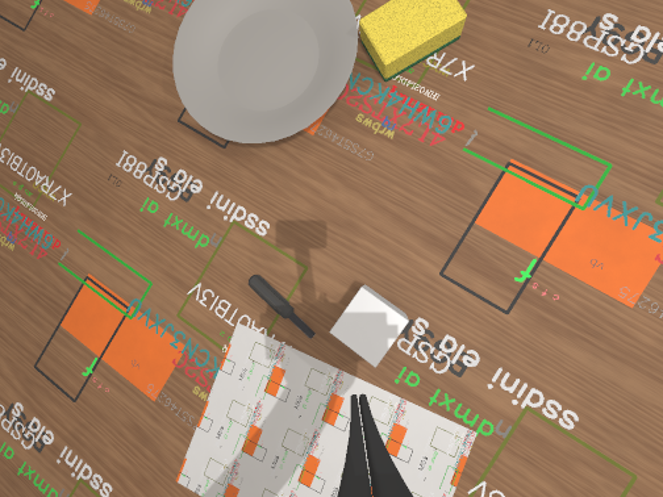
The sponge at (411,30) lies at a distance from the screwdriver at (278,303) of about 33.8 cm.
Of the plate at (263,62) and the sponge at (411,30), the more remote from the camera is the plate.
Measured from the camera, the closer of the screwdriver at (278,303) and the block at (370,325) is the block.
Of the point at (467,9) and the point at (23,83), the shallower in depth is the point at (467,9).
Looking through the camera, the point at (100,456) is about 41.7 cm away.
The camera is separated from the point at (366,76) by 39.2 cm.
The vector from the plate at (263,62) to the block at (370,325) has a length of 35.3 cm.
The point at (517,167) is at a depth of 35.6 cm.
